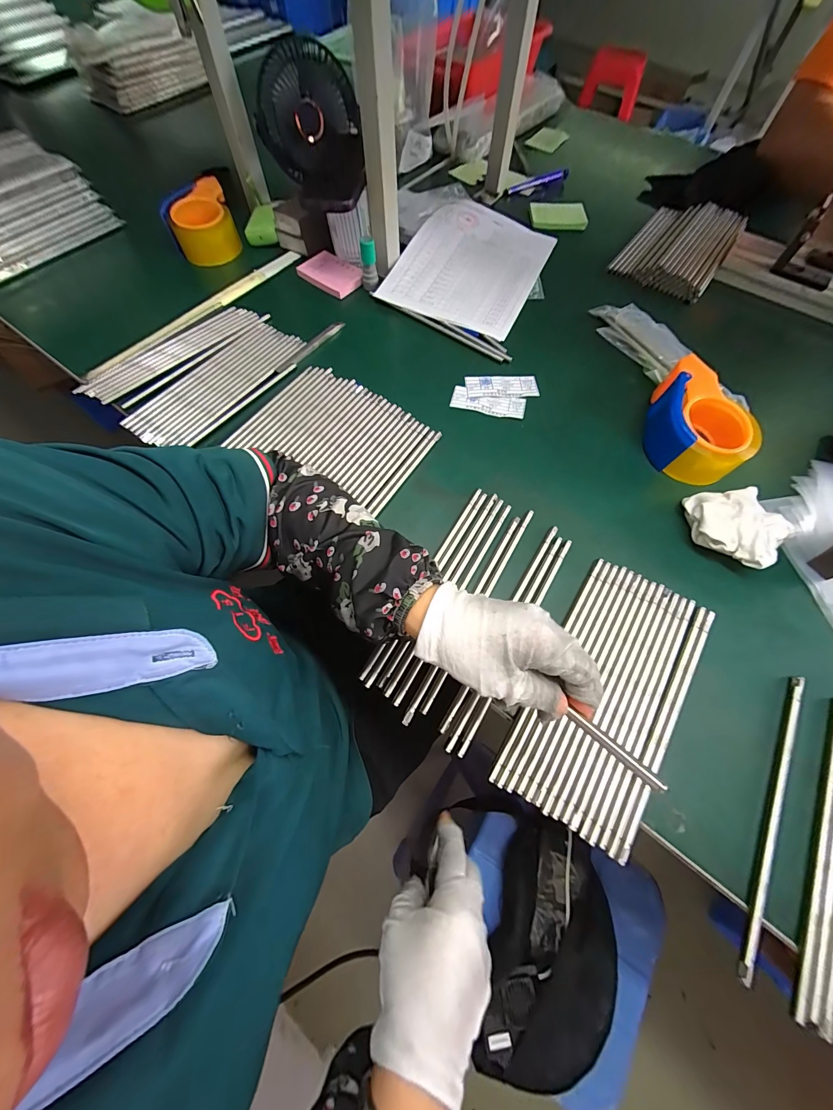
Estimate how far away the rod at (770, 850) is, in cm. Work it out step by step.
Edge pixels: (795, 676), (742, 984)
Physical span across the view: about 25.8 cm
Span in the image = sqrt((795 - 742)^2 + (984 - 676)^2) = 313 px
Focal length: about 360 px
Distance from the camera = focal length * physical span / span in the image = 360 * 25.8 / 313 = 29.7 cm
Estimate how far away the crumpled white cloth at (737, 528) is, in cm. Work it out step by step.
Edge pixels: (689, 528), (793, 528)
Physical span across the view: about 11.3 cm
Span in the image = 793 - 689 = 104 px
Distance from the camera = focal length * physical span / span in the image = 360 * 11.3 / 104 = 39.1 cm
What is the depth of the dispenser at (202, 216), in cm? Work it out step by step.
Edge pixels: (197, 180), (229, 263)
Physical span across the view: about 15.0 cm
Span in the image = sqrt((229 - 197)^2 + (263 - 180)^2) = 89 px
Distance from the camera = focal length * physical span / span in the image = 360 * 15.0 / 89 = 60.7 cm
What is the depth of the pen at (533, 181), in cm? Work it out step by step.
Edge pixels: (505, 193), (568, 172)
Physical span across the view: about 13.1 cm
Span in the image = sqrt((568 - 505)^2 + (193 - 172)^2) = 66 px
Distance from the camera = focal length * physical span / span in the image = 360 * 13.1 / 66 = 71.5 cm
